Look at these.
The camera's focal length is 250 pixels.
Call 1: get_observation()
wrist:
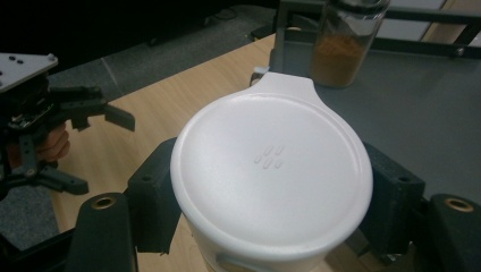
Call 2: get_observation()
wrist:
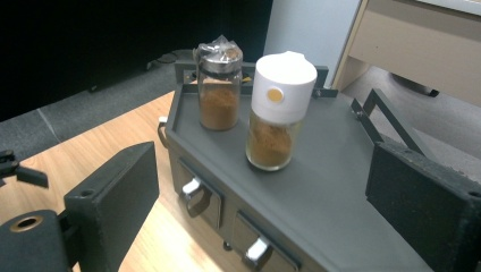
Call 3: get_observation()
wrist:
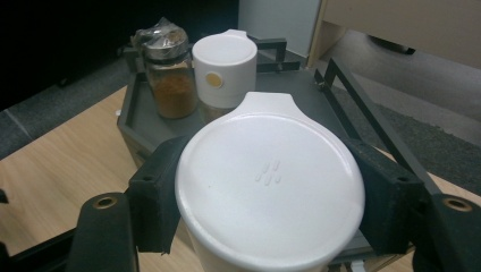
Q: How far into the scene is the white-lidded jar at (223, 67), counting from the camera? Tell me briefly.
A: Maybe 22.3 centimetres.
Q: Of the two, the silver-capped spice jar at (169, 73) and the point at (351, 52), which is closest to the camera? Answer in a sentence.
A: The silver-capped spice jar at (169, 73) is closer to the camera.
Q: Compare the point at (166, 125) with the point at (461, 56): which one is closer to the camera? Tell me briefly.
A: Should be the point at (166, 125).
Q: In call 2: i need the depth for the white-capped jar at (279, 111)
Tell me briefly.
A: Roughly 26.6 centimetres.
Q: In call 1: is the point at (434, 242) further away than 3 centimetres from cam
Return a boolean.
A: true
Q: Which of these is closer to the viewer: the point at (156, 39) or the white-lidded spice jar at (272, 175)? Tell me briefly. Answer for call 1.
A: Closer: the white-lidded spice jar at (272, 175)
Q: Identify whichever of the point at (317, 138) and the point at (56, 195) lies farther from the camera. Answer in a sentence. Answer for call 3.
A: The point at (56, 195) lies farther out.
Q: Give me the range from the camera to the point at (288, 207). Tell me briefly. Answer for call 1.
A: About 7.3 centimetres from the camera.
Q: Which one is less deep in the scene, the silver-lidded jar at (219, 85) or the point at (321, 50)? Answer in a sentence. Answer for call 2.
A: The silver-lidded jar at (219, 85) sits closer.
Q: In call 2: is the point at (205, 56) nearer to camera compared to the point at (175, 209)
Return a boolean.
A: true
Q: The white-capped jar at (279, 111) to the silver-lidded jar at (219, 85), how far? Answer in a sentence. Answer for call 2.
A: I get 10.4 centimetres.
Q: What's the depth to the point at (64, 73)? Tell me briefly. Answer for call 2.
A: Roughly 134.7 centimetres from the viewpoint.
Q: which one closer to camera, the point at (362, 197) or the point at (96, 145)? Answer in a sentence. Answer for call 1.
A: That's the point at (362, 197).
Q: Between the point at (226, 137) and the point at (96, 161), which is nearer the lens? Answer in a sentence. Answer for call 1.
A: The point at (226, 137) is closer.
